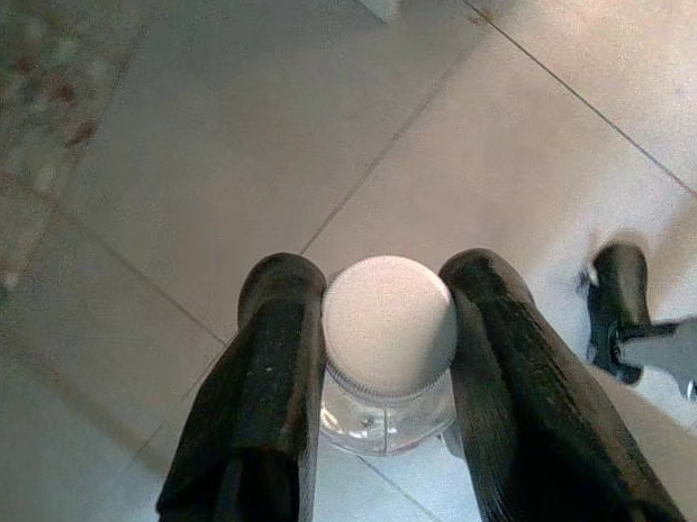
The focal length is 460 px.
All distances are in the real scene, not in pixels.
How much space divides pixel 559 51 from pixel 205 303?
2.021 ft

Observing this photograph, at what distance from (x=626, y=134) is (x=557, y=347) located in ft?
2.212

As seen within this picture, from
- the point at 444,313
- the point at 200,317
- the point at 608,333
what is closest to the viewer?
the point at 444,313

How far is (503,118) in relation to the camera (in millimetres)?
628

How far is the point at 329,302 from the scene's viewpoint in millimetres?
90

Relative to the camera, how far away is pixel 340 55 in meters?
0.636

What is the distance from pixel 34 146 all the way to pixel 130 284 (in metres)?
0.253

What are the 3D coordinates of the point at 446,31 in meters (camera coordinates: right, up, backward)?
(0.135, 0.313, -0.623)

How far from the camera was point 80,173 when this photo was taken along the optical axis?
694mm

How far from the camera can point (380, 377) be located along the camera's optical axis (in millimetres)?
87

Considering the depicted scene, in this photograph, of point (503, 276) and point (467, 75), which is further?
point (467, 75)

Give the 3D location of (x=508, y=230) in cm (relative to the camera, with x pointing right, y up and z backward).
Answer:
(22.4, 4.2, -64.0)

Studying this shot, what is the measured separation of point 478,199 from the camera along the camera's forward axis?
2.101 ft

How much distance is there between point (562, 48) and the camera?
2.017 ft

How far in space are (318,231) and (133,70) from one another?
1.185 feet

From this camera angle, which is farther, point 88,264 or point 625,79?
point 88,264

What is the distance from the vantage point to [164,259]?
694 millimetres

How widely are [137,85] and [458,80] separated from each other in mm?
461

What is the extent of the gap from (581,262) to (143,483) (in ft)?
2.521

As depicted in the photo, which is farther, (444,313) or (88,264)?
(88,264)

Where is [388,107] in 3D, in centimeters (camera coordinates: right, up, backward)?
(5.6, 21.4, -63.8)

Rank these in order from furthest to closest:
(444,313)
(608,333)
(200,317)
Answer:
(200,317) > (608,333) > (444,313)

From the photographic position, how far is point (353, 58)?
63.5 cm
